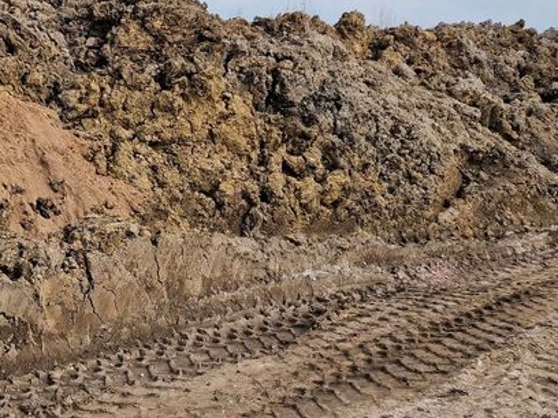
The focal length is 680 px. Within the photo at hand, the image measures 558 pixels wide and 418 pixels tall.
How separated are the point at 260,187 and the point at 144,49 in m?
2.78

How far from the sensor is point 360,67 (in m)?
11.7

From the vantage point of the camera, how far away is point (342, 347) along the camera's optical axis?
21.8 ft

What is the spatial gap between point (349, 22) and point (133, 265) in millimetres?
7693

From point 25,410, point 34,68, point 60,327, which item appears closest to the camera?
point 25,410

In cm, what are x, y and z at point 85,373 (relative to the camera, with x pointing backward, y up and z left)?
(-568, -144, 168)

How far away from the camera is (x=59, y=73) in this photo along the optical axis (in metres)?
9.11

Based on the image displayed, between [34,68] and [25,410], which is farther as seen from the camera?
[34,68]

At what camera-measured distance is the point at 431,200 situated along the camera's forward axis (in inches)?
405

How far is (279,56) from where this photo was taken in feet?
35.3

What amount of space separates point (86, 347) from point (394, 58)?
8.80m

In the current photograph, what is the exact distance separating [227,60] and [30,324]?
5703mm

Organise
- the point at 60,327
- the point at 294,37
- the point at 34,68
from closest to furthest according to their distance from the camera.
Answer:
the point at 60,327 → the point at 34,68 → the point at 294,37

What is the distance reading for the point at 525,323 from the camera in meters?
7.58

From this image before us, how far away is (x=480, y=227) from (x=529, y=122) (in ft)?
10.5

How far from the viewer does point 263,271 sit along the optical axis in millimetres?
7859

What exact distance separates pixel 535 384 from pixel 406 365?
3.45 ft

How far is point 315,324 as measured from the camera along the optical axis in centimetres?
709

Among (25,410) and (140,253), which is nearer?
(25,410)

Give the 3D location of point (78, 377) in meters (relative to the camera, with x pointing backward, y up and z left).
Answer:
(-5.61, -1.45, 1.72)

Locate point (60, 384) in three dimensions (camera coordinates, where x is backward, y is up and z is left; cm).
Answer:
(-547, -149, 184)

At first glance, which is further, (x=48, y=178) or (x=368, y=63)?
(x=368, y=63)

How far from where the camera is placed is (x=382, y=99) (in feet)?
36.7
